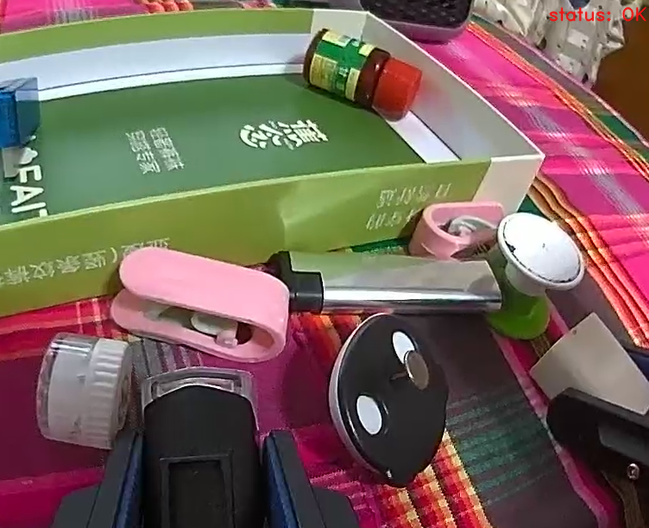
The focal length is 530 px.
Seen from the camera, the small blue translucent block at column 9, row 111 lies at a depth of 15.9 centimetres.
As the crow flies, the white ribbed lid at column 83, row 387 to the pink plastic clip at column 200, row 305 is 3.8 centimetres.
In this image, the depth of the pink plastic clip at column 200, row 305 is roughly 13.2 centimetres.
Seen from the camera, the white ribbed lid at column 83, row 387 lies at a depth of 10.5 centimetres.
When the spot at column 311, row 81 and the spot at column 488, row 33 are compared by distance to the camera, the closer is the spot at column 311, row 81.
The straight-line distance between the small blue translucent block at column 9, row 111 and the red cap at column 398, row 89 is 17.6 centimetres.
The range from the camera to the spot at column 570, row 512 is 13.9 centimetres.
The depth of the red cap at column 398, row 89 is 25.2 centimetres.
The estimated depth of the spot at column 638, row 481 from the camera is 12.3 centimetres.
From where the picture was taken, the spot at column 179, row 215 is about 14.2 centimetres away.
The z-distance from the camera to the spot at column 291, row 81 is 27.4 centimetres.
